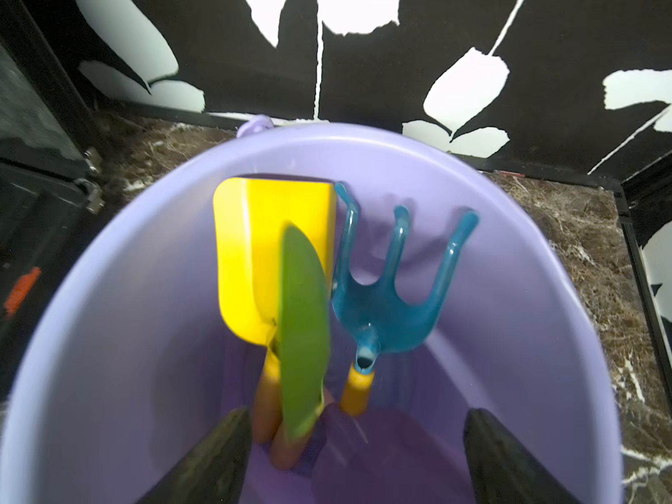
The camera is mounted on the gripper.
For this image, is the camera closer to the surface at [547, 334] or not, when compared with the surface at [53, 459]? Return JSON. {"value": false}
Would you say the surface at [248, 275] sits under 8.2 centimeters away from the camera? Return JSON. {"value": false}
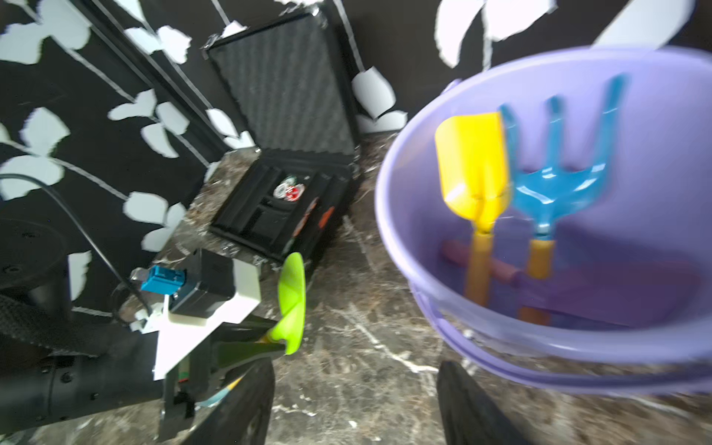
For this image, is the camera closer to the surface at [579, 16] or not, when compared with the surface at [205, 391]? Return JSON. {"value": false}
Would you say the surface at [368, 122] sits under 30 centimeters away from the camera? Return JSON. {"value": false}
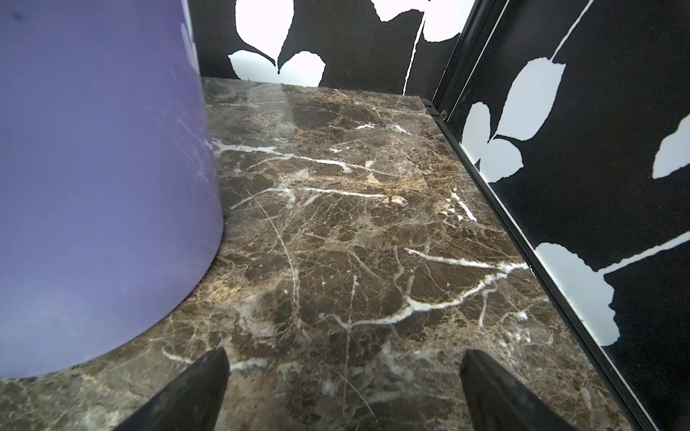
For this image, is the camera closer to the surface at [329, 380] or not, when compared with the surface at [524, 147]? Return JSON. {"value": true}
Would you say the surface at [229, 60] sits under 20 centimeters away from the camera? Return JSON. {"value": false}
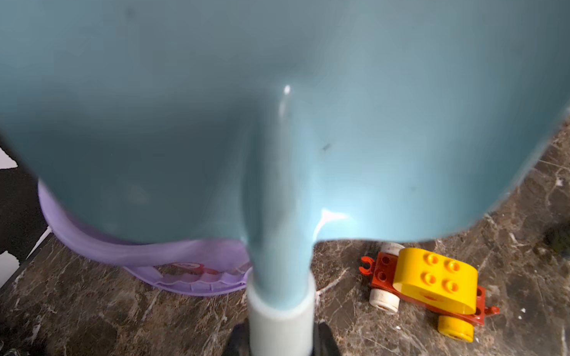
For this image, is the camera closer to the surface at [473, 351] or not, when compared with the surface at [144, 315]? Return JSON. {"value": true}
Would you say the surface at [436, 329] sits under 14 centimeters away from the camera? Return JSON. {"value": false}
